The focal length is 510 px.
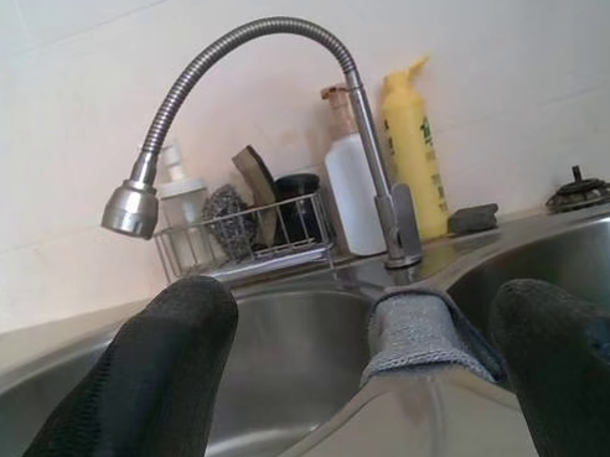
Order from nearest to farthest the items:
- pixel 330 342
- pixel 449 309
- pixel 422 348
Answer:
1. pixel 422 348
2. pixel 449 309
3. pixel 330 342

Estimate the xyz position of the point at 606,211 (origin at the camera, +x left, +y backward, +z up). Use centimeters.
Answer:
(-30.2, -48.8, 1.8)

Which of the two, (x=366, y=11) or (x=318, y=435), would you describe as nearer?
(x=318, y=435)

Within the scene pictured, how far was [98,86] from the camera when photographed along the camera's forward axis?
0.661 metres

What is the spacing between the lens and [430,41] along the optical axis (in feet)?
1.869

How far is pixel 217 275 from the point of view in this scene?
1.907ft

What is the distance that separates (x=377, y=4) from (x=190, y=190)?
30.3 cm

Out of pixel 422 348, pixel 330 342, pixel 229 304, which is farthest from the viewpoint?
pixel 330 342

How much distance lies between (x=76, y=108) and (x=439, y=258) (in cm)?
50.0

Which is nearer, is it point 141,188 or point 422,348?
point 422,348

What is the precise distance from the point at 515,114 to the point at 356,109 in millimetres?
209

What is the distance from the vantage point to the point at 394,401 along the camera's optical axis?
250 mm

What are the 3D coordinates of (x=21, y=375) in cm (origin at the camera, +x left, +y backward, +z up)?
(27.6, -50.1, -14.4)

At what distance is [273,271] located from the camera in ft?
1.909

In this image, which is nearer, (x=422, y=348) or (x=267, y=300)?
(x=422, y=348)

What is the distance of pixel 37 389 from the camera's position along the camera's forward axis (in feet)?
1.633

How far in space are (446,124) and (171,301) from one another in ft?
1.784

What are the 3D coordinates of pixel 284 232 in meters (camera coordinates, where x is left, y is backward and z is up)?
(0.023, -0.575, -0.004)

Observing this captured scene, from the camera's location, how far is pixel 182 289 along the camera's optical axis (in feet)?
0.311

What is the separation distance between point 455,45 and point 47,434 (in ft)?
1.937

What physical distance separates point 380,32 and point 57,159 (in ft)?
1.472

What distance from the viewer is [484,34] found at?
558 mm

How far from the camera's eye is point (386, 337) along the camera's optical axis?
330 millimetres
